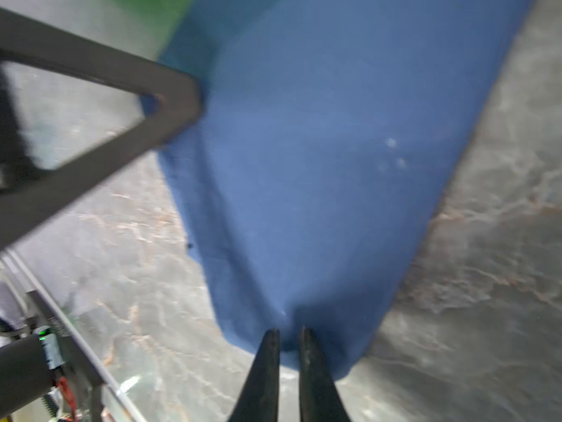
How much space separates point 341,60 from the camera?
76 millimetres

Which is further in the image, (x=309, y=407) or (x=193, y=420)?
(x=193, y=420)

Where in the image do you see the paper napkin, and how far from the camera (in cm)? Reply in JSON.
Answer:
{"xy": [315, 158], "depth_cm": 8.8}

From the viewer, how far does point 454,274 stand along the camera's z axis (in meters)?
0.081

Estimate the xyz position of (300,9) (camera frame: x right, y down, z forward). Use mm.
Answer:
(6, -58, 79)

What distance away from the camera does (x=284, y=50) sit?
85mm

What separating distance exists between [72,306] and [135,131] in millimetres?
287

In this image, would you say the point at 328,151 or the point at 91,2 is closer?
the point at 328,151

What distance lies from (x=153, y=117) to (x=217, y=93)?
25 mm

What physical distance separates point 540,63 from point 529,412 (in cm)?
8.6

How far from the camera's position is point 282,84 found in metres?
0.088

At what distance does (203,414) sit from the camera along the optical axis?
17.5 cm

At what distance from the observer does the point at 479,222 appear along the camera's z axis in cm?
7.5

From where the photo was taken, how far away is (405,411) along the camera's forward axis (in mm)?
97

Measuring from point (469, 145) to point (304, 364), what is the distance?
2.89 inches

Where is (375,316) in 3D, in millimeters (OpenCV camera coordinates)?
(32, 33, 94)

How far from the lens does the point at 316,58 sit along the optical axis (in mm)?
79

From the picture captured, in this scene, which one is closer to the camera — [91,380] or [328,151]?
[328,151]
